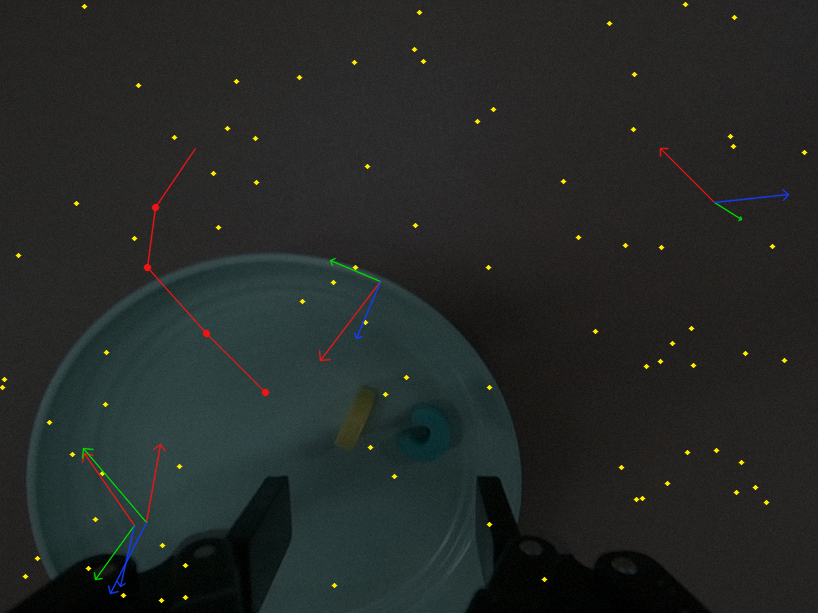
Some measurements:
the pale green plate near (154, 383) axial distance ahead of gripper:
1.7 inches
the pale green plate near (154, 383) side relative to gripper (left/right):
Left
